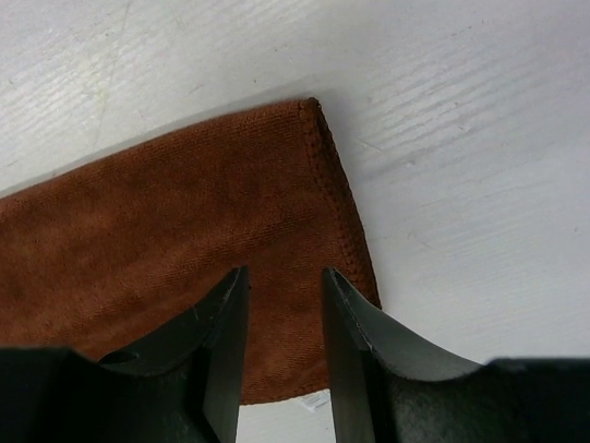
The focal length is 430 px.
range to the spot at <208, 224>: 19.2 centimeters.
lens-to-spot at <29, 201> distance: 19.6 centimeters.
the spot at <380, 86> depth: 16.5 centimeters.
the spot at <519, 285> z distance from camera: 19.9 centimeters.
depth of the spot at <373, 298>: 20.3 centimeters.
